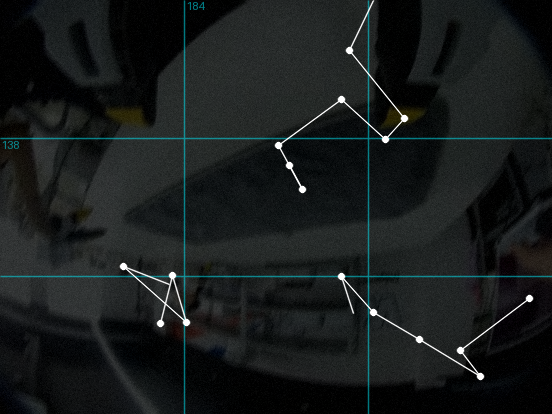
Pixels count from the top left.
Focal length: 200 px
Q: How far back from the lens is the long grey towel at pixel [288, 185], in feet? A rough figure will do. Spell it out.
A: one foot
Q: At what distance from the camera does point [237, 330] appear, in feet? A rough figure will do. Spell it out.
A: ten feet
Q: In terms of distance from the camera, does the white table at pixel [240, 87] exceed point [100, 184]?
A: nope
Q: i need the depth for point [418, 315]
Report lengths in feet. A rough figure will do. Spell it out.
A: six feet
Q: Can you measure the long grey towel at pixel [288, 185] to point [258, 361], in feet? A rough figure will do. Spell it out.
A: twelve feet
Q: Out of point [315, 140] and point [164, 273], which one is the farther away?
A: point [164, 273]
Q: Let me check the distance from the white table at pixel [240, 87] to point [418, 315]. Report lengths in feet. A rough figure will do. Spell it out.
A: ten feet
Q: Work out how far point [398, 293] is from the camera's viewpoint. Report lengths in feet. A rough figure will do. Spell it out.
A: seven feet
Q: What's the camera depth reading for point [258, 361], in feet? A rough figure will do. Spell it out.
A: nine feet
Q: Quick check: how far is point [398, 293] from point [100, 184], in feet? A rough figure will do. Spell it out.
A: ten feet
